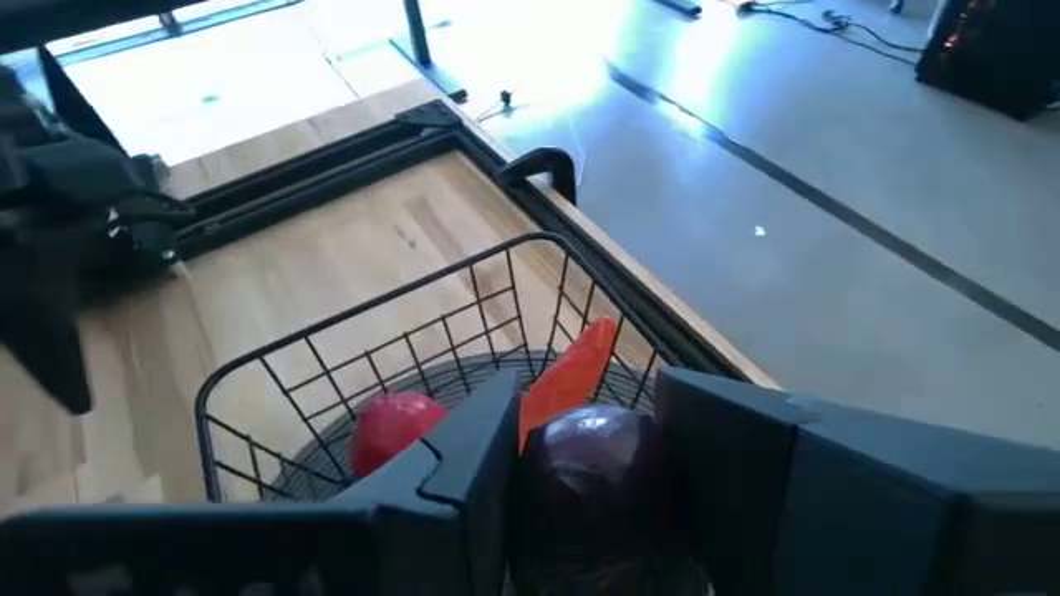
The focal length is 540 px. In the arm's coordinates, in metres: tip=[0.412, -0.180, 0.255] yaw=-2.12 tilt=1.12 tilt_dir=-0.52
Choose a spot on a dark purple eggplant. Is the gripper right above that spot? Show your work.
Dark purple eggplant: at (590, 456)
Where the gripper would land: below the picture
Offset right in the picture ≈ -0.002 m
Offset up in the picture ≈ -0.020 m (as if seen from straight overhead; perspective puts the point's pixel above the landing spot)
Picture right, in the arm's axes = (cos(yaw), sin(yaw)) = (cos(-2.12), sin(-2.12)) = (-0.522, -0.853)
Picture up, in the arm's axes = (-sin(yaw), cos(yaw)) = (0.853, -0.522)
Move = offset right × picture right + offset up × picture up = -0.002 × (-0.522, -0.853) + (-0.020) × (0.853, -0.522) = (-0.016, 0.012) m
New position = tip + move = (0.412, -0.180) + (-0.016, 0.012) = (0.396, -0.168) m
Length of the move = √((-0.016)² + 0.012²) = 0.02000 m
Lined up (within 0.02 m)? 0.02000 ≥ 0.02, so no
